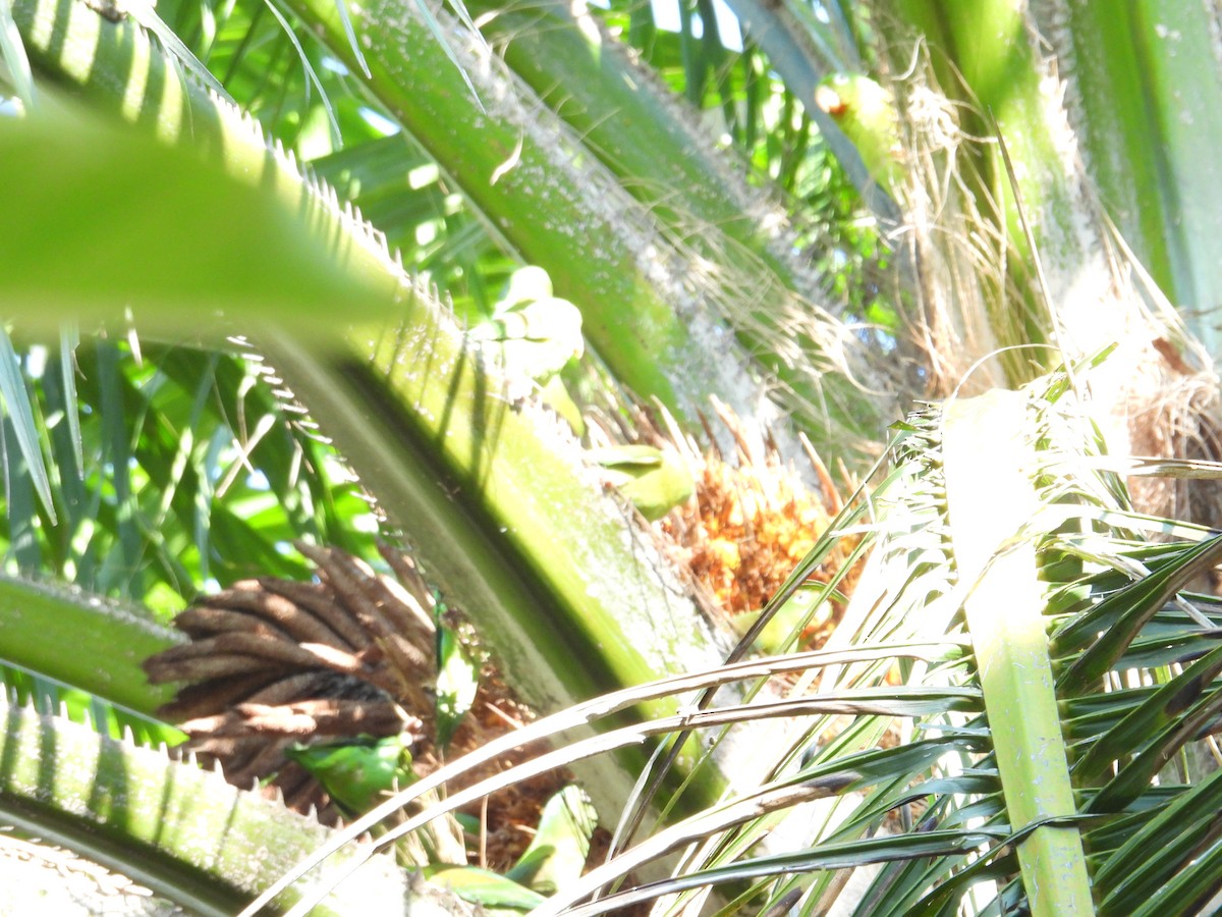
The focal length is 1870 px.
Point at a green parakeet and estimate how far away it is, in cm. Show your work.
Position in the image: (356, 768)
Opposite edges: (285, 756), (410, 770)
Apparent size = √((410 - 285)² + (770 - 756)²) = 126 px
True size ≈ 13.0 cm
Distance from the camera = focal length × true size / apparent size = 1870 × 13.0 / 126 = 192.9 cm
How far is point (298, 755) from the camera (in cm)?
192.9
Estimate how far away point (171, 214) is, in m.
0.799
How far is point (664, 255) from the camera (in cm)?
229.0
